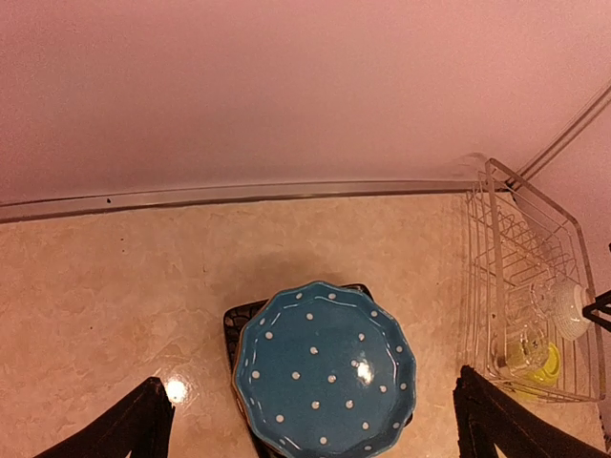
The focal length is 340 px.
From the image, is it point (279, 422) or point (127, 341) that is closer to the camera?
point (279, 422)

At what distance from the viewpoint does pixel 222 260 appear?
0.41 meters

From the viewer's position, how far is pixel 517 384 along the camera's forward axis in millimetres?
376

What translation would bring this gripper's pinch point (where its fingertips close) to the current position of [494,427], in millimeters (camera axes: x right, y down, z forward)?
(47, 0, -27)

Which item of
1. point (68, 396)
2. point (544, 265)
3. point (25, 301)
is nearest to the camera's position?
point (68, 396)

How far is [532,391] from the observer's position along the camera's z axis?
1.366 feet

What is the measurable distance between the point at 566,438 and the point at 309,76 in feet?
1.23

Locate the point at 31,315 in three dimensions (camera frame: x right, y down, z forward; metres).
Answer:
(-0.314, 0.098, 0.288)

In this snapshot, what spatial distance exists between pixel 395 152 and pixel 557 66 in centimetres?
33.3

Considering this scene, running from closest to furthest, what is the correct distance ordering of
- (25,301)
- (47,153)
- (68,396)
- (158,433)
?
(158,433)
(68,396)
(25,301)
(47,153)

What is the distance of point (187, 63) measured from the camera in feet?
0.95

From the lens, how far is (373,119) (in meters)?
0.44

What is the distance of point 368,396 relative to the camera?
1.052 ft

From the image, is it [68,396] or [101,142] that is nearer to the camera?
[68,396]

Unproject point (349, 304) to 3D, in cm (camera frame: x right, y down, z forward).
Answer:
(4.9, 8.4, 37.2)

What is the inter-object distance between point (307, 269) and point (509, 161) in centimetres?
55.6

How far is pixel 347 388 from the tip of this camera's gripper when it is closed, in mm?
253

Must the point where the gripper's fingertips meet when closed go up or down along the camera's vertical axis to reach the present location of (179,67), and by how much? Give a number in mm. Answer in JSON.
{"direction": "up", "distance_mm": 212}

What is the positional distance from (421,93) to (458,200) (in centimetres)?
28.9

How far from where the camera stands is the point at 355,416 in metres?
0.30

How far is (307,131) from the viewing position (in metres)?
0.43

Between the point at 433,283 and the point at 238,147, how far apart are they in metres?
0.35

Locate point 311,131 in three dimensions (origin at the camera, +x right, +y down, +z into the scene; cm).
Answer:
(0.7, -13.0, 43.3)

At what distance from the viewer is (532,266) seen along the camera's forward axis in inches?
24.15

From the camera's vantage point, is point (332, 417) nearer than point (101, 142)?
Yes

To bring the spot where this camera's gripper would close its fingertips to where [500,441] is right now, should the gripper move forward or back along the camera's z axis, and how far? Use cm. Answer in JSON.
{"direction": "back", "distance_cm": 3.1}

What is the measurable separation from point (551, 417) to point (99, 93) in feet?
2.73
